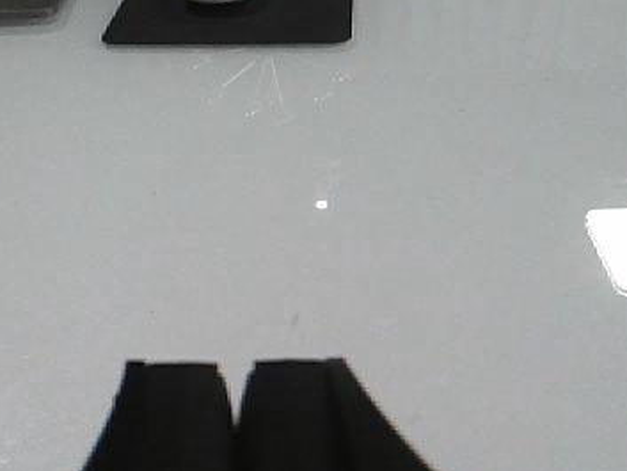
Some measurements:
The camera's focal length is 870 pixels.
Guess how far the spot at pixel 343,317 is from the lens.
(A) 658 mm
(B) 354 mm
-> (B)
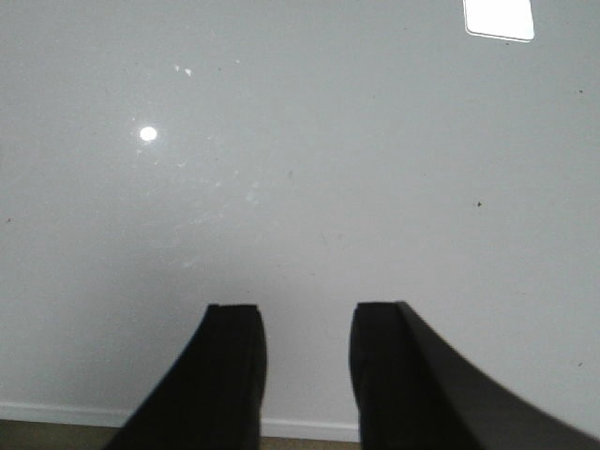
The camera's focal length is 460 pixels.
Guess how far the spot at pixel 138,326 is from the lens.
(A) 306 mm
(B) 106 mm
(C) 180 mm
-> (A)
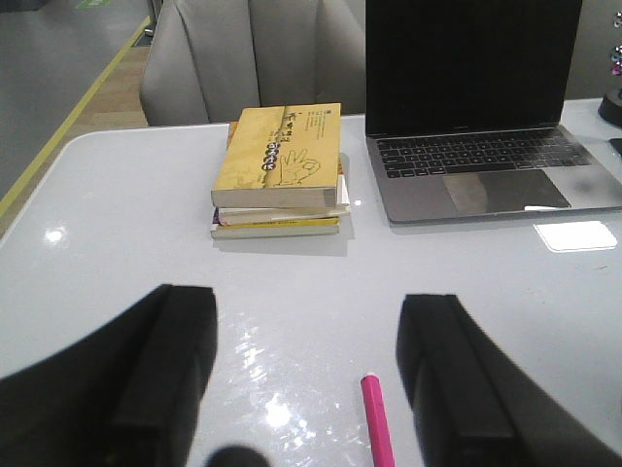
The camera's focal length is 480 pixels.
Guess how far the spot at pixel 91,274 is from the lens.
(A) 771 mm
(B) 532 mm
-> (B)
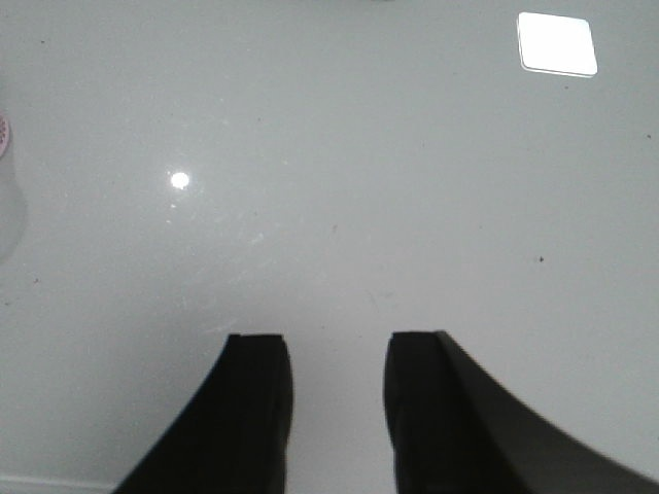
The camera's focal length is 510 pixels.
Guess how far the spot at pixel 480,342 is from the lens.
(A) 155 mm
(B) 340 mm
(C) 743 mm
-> (B)
